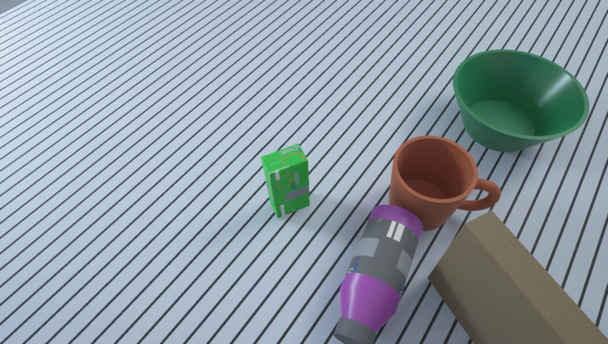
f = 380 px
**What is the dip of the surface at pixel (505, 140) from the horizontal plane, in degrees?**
Approx. 64°.

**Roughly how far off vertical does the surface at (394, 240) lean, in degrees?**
Approx. 80°.

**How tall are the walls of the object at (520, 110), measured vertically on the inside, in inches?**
Approx. 2.0 inches.

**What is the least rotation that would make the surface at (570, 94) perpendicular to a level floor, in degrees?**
Approx. 26°.

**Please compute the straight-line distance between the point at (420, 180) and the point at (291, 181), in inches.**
Approx. 5.7 inches.

